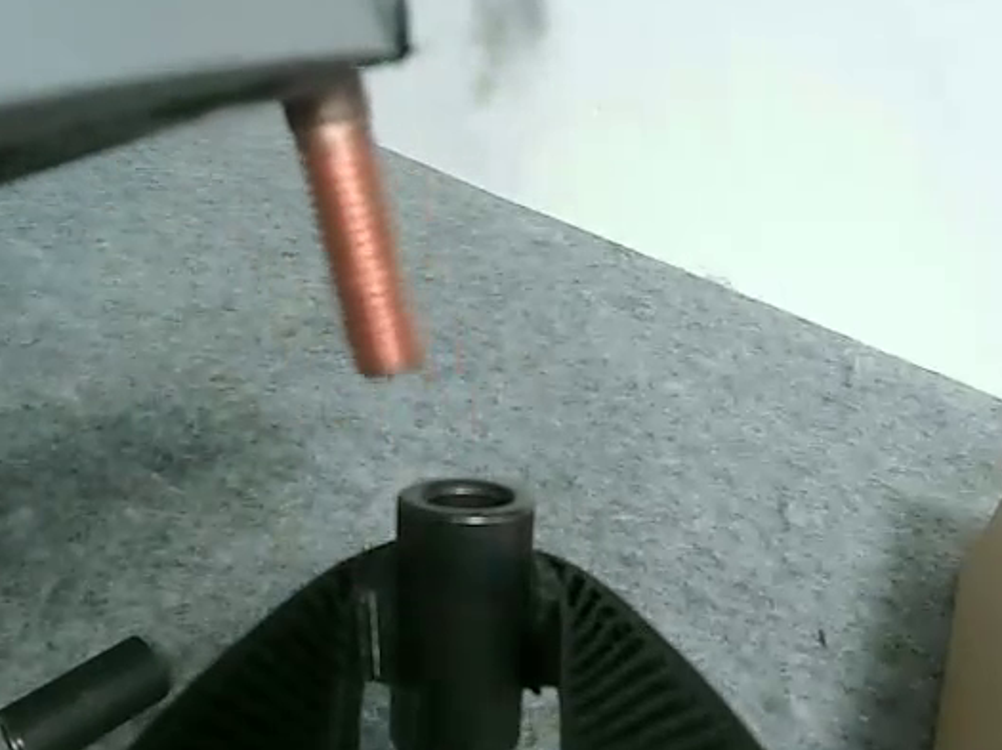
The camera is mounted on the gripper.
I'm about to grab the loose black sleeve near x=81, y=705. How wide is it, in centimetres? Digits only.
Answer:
1.7
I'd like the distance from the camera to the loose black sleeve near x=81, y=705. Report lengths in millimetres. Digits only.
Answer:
202
